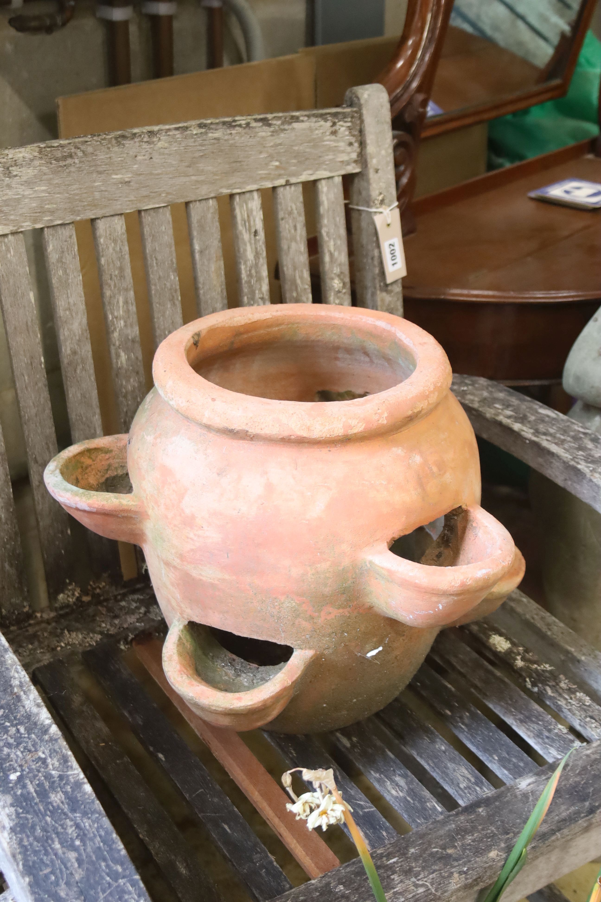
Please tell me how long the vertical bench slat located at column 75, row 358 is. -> It's 0.36 m long.
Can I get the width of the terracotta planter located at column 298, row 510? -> 0.38 m, roughly.
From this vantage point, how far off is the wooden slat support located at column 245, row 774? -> Maybe 1.26 m.
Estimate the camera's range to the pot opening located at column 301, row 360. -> Its depth is about 1.35 m.
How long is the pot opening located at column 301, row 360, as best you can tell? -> 0.23 m or so.
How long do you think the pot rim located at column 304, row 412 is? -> My estimate is 0.26 m.
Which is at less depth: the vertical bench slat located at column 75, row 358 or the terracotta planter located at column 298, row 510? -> The terracotta planter is closer to the camera.
